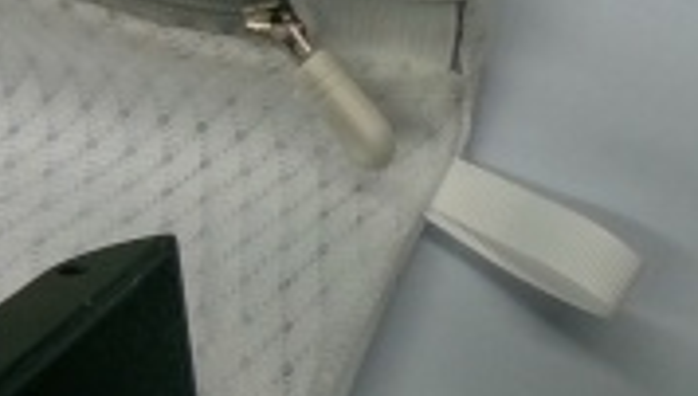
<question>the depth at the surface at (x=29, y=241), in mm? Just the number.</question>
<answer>156</answer>
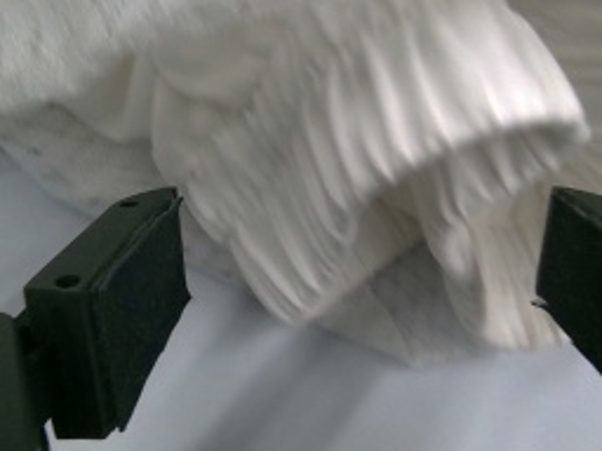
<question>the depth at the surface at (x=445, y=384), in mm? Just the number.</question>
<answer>132</answer>
